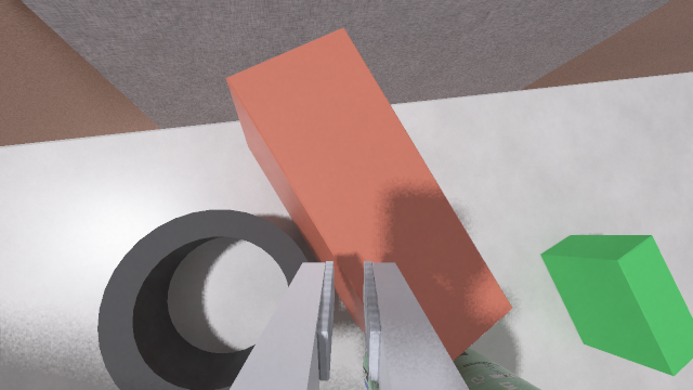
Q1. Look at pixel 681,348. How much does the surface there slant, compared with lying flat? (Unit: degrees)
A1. Roughly 0 degrees

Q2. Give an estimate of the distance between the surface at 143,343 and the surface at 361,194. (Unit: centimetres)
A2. Roughly 13.4cm

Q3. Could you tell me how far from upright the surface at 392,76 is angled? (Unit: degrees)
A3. Roughly 0 degrees

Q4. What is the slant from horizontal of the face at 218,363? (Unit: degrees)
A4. Roughly 90 degrees

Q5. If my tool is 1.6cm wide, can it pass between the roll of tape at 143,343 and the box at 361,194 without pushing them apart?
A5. No

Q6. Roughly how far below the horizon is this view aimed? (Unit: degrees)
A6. Roughly 75 degrees

